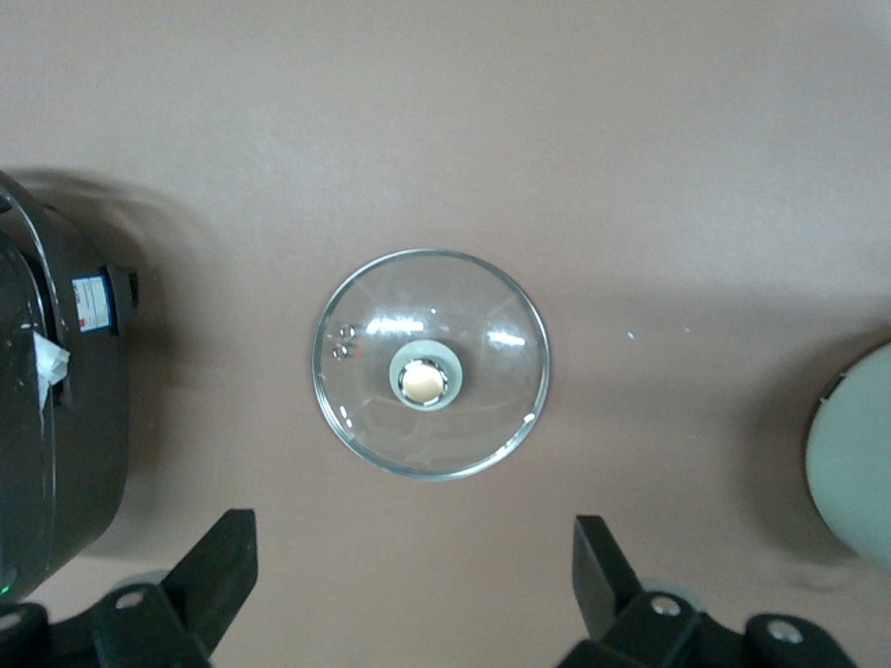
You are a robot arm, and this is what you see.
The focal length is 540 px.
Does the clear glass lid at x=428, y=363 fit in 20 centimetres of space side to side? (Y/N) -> N
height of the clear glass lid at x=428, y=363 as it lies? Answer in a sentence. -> It stands 6.2 centimetres high.
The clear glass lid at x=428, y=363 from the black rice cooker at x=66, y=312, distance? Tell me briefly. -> Best guess: 28.9 centimetres.
